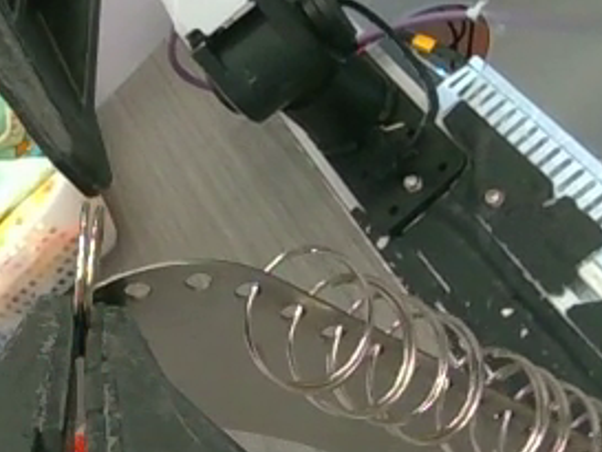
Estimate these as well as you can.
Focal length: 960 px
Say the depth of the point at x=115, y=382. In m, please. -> About 0.106 metres.
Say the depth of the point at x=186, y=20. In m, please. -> About 0.578 metres.
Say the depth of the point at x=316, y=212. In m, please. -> About 0.682 metres.
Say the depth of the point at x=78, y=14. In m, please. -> About 0.216 metres.
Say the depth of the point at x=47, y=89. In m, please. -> About 0.170 metres.
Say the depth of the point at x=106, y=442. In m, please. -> About 0.089 metres.
